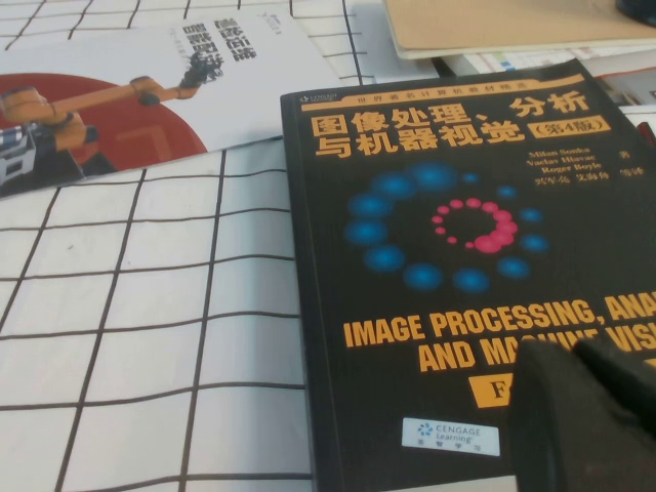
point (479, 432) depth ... 21 centimeters
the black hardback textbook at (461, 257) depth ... 27 centimeters
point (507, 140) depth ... 34 centimeters
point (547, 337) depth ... 24 centimeters
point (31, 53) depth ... 53 centimeters
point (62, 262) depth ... 33 centimeters
